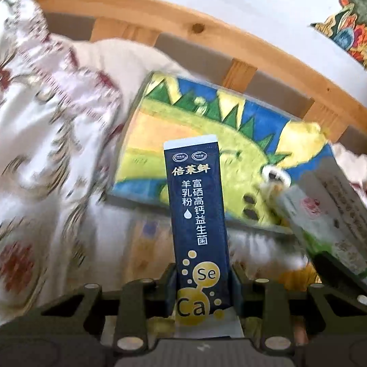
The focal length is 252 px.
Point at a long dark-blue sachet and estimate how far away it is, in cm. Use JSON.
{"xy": [197, 218], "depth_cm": 15.3}
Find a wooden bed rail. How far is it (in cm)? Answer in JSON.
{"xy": [271, 59], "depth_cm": 39.2}
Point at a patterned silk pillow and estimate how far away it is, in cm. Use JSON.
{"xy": [9, 144], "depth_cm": 19.8}
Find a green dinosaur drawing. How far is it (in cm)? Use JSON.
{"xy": [230, 154], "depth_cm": 38.0}
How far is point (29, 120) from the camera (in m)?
0.22
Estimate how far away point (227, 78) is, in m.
0.42
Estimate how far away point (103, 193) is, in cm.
27.3
